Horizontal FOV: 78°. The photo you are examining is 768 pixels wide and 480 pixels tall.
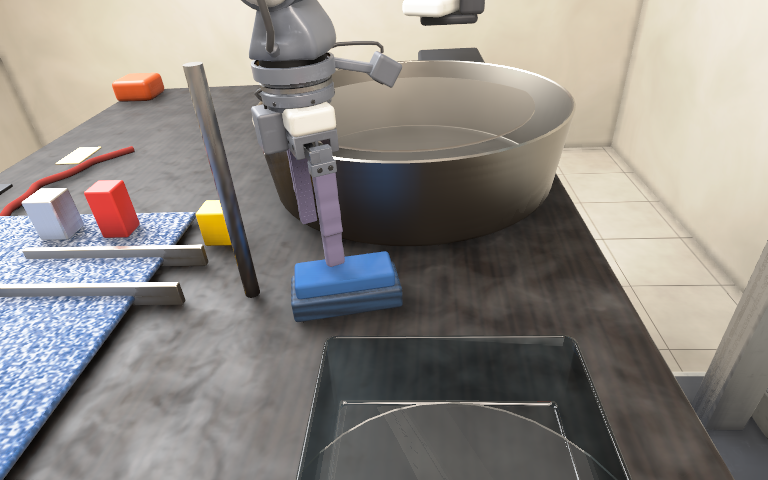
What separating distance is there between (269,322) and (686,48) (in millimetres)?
2133

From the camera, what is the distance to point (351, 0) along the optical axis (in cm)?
232.7

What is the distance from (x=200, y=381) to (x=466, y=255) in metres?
0.310

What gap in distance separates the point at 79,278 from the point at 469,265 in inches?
17.23

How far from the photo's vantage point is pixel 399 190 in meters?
0.516

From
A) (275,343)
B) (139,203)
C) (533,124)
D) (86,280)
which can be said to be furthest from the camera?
(533,124)

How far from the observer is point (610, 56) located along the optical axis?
7.910 feet

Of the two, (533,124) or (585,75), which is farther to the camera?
(585,75)

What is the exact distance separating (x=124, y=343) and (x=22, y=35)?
2853mm

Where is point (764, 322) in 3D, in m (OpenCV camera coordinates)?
(0.632, 0.137, 0.793)

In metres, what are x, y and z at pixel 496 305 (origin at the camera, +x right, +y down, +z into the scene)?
(0.113, 0.066, 0.482)

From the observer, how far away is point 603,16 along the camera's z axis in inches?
91.05

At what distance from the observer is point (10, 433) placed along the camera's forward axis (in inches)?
14.49

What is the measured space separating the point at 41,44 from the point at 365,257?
113.85 inches

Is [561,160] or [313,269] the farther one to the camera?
[561,160]

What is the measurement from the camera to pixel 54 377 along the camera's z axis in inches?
16.29

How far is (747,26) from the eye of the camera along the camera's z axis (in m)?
1.564

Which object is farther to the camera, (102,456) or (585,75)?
(585,75)

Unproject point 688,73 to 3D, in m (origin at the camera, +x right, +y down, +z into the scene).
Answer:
(1.214, -0.664, 1.904)

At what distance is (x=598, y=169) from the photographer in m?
2.441

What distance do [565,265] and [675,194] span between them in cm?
182.0

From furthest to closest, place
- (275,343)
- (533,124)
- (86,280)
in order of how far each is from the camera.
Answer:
(533,124)
(86,280)
(275,343)

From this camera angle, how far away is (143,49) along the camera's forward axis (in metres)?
2.502
